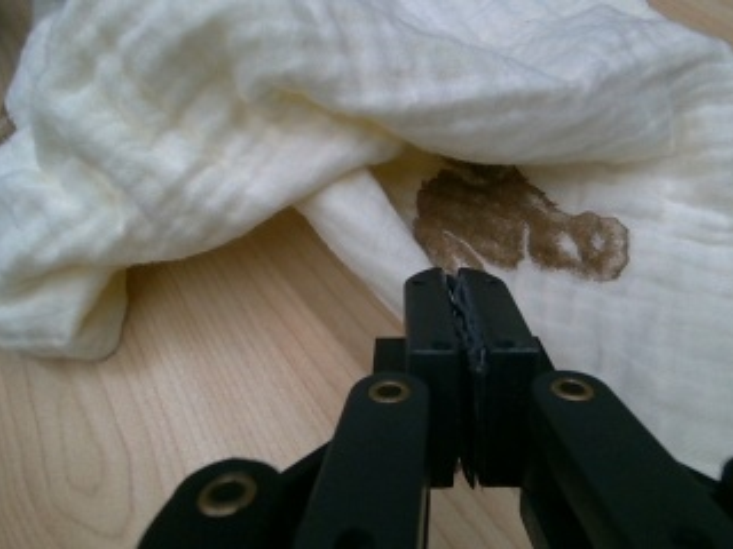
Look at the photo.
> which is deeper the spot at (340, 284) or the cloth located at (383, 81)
The spot at (340, 284).
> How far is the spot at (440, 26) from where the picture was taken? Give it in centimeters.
18.1 cm.
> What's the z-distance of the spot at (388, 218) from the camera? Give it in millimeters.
113 mm.
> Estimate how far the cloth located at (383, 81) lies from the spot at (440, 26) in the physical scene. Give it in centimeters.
9.6 cm.
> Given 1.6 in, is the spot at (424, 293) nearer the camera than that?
No.
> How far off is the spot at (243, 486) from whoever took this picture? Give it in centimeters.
5.8 cm.
